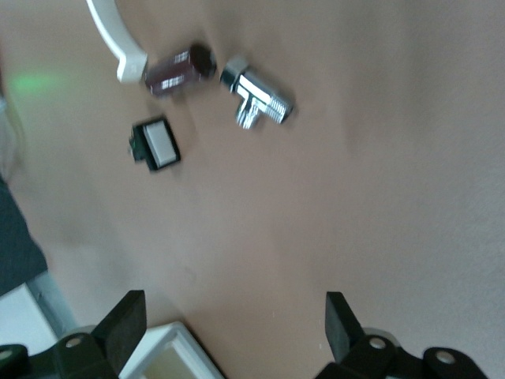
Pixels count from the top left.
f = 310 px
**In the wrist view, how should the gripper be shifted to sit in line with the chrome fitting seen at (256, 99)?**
right by 1.2 cm, up by 12.5 cm

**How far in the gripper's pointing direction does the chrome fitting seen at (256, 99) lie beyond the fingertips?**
7.1 cm

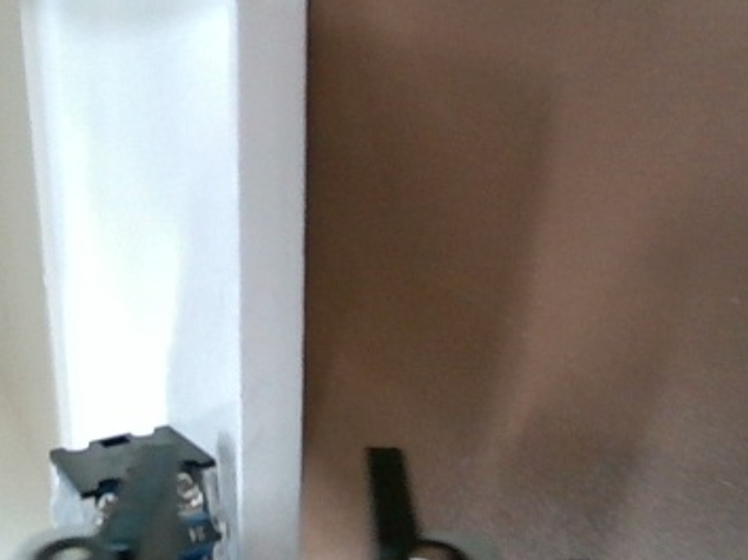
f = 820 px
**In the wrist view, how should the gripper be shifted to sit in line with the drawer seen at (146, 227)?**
left by 4.3 cm, up by 5.0 cm

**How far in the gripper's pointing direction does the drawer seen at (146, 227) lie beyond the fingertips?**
9.2 cm

